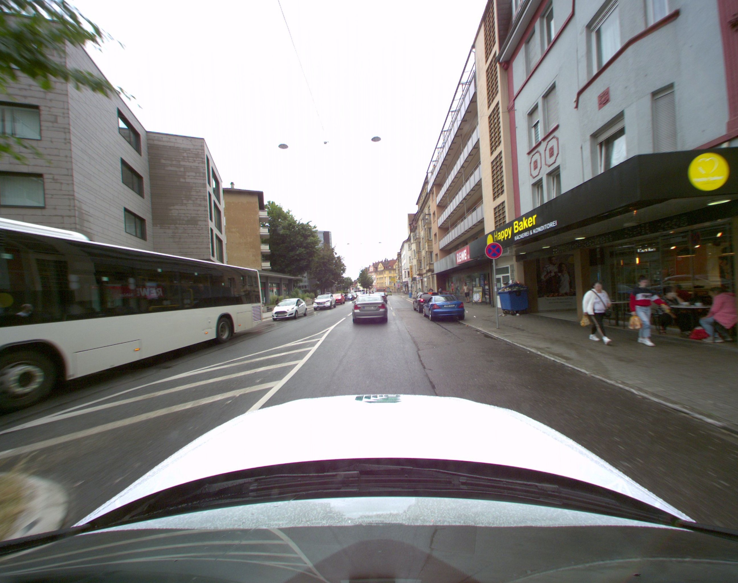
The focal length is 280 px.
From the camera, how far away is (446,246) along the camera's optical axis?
31.5 metres

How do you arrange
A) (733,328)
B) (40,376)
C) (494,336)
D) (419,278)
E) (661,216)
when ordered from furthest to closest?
(419,278) → (494,336) → (661,216) → (733,328) → (40,376)

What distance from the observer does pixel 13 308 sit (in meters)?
4.74

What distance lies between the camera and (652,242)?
9397mm

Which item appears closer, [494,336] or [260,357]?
[260,357]

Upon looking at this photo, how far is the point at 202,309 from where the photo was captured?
8.99 meters

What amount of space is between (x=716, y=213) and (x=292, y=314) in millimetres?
18811

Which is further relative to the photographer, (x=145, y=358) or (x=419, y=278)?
(x=419, y=278)

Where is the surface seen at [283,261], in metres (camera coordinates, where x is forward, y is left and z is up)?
(53.10, 17.41, 5.45)

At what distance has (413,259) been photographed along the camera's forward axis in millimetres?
58352

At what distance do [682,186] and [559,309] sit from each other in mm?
10023

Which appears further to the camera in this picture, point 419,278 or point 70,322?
point 419,278

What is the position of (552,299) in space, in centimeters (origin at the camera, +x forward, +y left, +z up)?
(1381, -890, -48)

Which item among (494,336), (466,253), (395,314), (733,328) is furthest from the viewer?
(466,253)

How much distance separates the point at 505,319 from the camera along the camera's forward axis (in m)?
12.1

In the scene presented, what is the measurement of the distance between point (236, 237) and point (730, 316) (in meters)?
47.5

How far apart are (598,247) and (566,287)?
170 inches

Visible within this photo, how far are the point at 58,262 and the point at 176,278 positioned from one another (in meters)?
4.17

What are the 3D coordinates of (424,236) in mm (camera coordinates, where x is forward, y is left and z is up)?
(40371, -7369, 7758)

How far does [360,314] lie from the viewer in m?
12.7

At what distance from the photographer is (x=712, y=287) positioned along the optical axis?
243 inches

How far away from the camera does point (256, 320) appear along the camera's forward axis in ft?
42.3

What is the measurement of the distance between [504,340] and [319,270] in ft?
171
